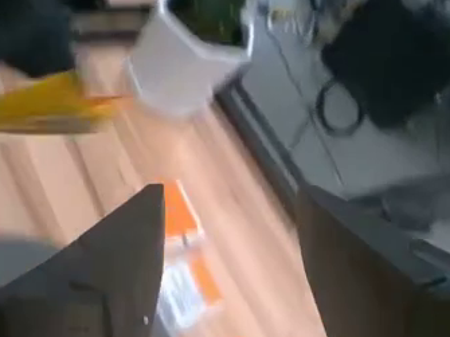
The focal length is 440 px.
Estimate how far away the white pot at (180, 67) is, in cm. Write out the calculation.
True size ≈ 12.7 cm
Opposite edges: (141, 31), (231, 76)
Size in pixels = √((231 - 141)² + (76 - 31)²) = 101 px
Depth = focal length · true size / size in pixels = 440 · 12.7 / 101 = 55.3 cm
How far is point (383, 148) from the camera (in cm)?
234.8
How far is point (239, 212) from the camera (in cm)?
55.9
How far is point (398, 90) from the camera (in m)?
2.27
